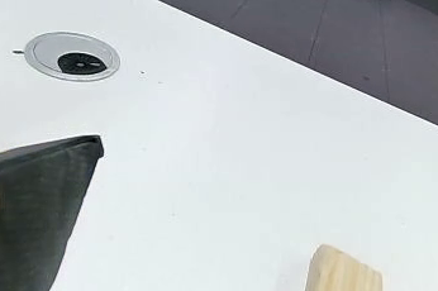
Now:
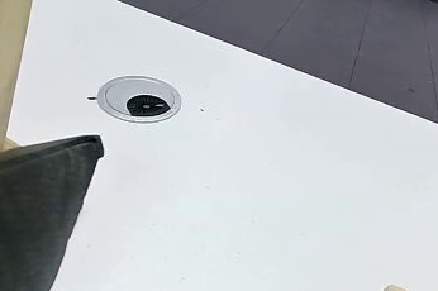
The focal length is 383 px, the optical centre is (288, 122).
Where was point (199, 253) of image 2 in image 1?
[130, 213]
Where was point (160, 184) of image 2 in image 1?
hidden
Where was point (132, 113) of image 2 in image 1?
[63, 70]
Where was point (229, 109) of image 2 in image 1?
[172, 74]
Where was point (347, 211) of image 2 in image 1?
[287, 178]
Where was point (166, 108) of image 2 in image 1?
[102, 67]
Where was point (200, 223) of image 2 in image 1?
[133, 183]
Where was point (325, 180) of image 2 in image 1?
[268, 147]
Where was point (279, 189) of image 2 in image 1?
[219, 154]
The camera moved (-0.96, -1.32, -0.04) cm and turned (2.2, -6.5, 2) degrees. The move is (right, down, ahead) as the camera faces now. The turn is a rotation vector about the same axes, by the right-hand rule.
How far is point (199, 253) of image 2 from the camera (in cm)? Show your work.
Same point in image 1: (130, 213)
Lens distortion: small
Without the rotation = (130, 213) rotated by (-2.2, 6.5, -2) degrees = (181, 229)
Disparity in y = 229 − 253 = -24 px
Pixels from centre = 229 − 122 = 107 px
Depth = (focal length × move down − pixels from centre × move ahead) ÷ disparity = (383 × (-1.32) − 107 × (-0.04)) ÷ (-24) = (-505.56 − (-4.28)) ÷ (-24) = -501.28 ÷ (-24) = 20.9 cm
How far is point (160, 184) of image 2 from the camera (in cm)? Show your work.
Same point in image 1: hidden, so can't triangulate
Depth ≈ 23.5 cm
